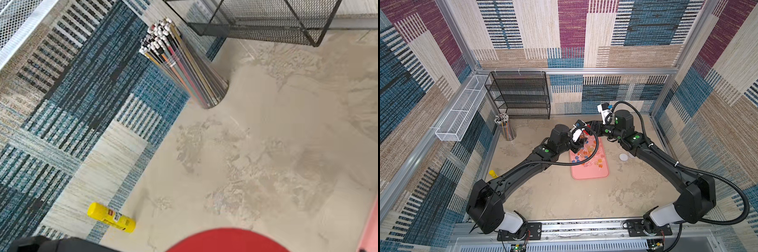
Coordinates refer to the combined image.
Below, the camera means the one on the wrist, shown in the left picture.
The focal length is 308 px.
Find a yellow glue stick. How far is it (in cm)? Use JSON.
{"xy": [110, 217], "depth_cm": 59.1}
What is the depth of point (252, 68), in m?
0.66
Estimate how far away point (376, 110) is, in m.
0.43
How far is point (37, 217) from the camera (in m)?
0.66
